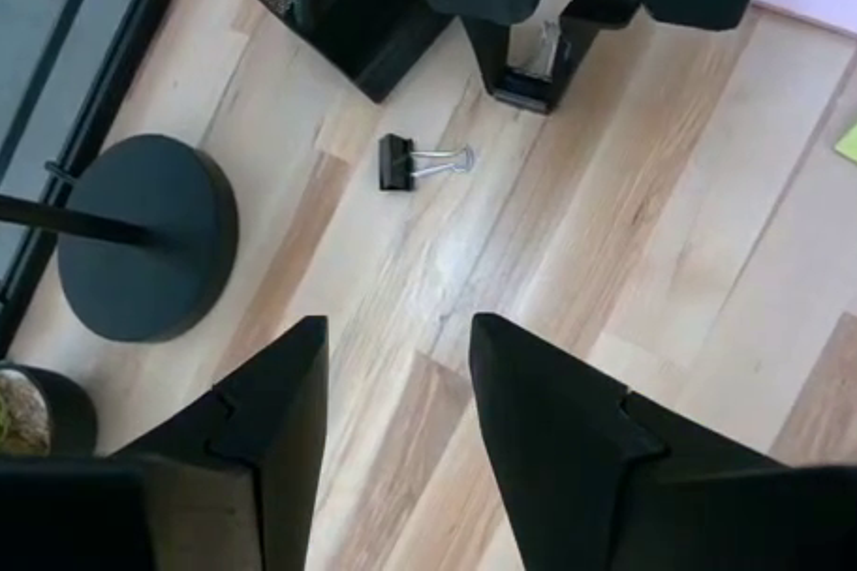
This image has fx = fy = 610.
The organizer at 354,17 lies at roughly 39.9 cm from the camera.
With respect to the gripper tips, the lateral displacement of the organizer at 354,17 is 0.7 cm to the left.
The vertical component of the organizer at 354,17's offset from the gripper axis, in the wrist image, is 5.5 cm up.
